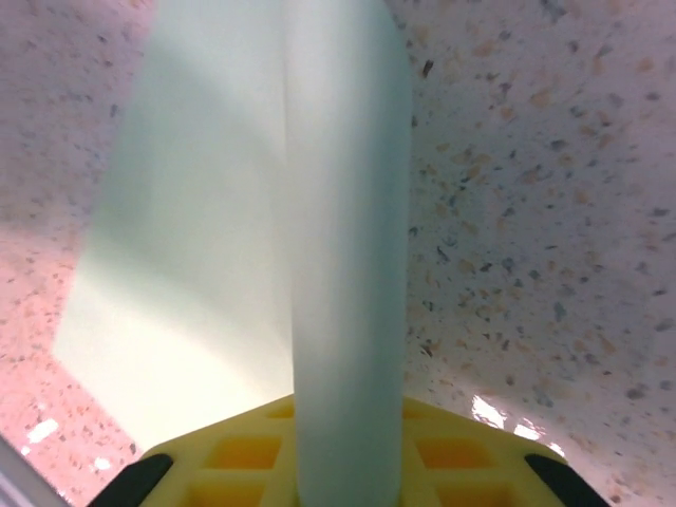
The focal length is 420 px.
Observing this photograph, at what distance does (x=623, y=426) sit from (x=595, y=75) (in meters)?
0.076

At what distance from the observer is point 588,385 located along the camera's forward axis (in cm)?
9.3

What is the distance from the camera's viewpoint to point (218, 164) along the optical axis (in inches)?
4.85

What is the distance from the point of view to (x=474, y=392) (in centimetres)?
10.5

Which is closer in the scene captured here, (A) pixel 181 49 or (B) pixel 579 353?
(B) pixel 579 353

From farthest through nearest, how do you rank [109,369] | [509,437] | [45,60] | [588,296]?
[109,369]
[45,60]
[588,296]
[509,437]

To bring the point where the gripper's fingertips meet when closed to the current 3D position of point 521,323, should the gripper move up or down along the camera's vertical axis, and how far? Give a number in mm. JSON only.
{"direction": "up", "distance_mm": 19}

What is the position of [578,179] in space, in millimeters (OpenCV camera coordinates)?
(50, -17, 86)

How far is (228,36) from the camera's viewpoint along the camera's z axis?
0.371 ft

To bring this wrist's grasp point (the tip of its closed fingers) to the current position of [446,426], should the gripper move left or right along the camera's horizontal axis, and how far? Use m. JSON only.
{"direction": "right", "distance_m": 0.017}

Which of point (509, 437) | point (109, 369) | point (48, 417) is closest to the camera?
point (509, 437)

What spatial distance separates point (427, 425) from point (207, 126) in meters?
0.101

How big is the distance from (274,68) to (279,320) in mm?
71

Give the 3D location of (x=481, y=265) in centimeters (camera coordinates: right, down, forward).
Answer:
(3.4, 0.2, 9.8)

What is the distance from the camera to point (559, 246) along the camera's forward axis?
9.0 centimetres

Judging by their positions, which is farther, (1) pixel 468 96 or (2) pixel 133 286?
(2) pixel 133 286

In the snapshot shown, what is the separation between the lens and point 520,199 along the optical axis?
9.2cm

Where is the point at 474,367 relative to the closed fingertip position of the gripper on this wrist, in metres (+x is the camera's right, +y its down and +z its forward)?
(0.033, -0.007, 0.011)

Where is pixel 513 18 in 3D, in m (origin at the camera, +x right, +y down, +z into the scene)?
(0.036, -0.050, 0.085)

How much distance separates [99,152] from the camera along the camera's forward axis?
14.3 centimetres

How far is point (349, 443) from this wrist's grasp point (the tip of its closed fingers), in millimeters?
43

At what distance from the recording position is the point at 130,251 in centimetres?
14.6

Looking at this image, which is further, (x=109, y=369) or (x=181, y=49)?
(x=109, y=369)

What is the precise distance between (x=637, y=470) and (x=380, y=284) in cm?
8.9

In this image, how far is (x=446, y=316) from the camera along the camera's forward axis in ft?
0.341

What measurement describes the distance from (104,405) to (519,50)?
193 mm

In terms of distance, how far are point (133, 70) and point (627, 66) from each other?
133mm
